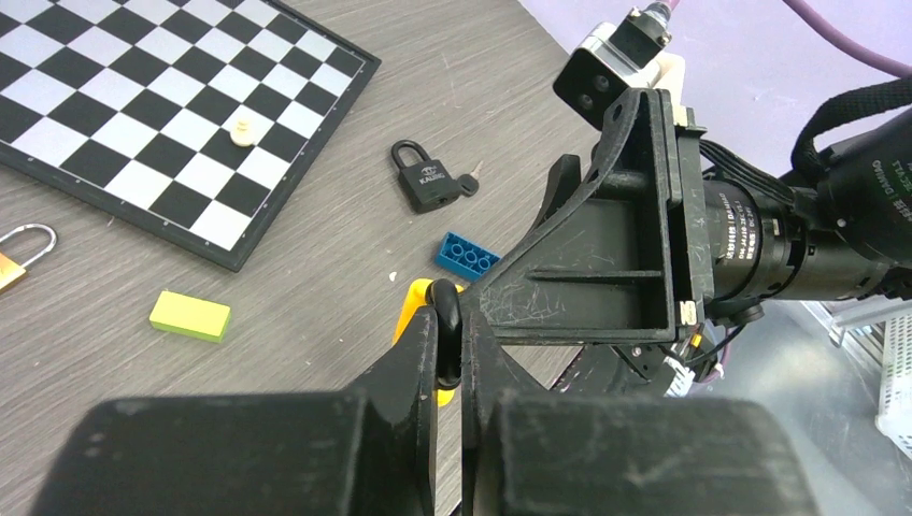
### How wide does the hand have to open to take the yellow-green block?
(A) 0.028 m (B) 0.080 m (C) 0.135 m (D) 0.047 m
A

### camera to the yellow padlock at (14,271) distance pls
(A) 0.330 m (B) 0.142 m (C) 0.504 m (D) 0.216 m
A

